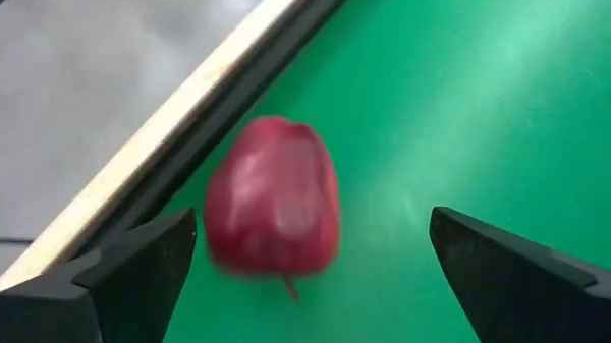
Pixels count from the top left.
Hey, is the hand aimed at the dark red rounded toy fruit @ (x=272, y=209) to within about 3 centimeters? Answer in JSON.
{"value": true}
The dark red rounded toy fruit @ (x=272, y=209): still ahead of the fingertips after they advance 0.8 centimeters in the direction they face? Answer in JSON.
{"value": true}
